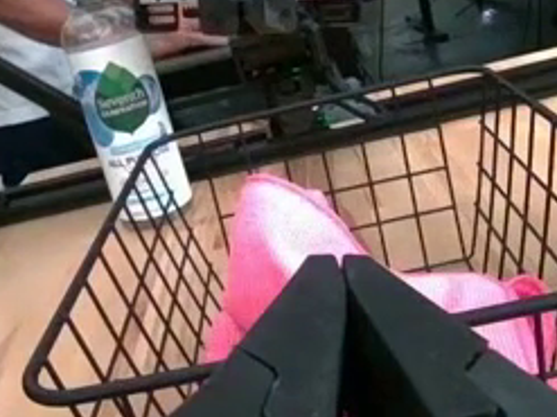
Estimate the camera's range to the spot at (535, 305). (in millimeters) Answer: 211 millimeters
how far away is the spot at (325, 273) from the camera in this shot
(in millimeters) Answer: 98 millimeters
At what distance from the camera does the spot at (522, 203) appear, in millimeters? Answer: 559 millimeters
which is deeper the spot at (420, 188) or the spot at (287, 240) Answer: the spot at (420, 188)
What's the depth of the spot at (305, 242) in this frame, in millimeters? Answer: 317 millimeters
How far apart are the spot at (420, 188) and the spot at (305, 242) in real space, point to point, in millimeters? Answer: 332 millimeters
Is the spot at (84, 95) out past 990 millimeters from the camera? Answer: no
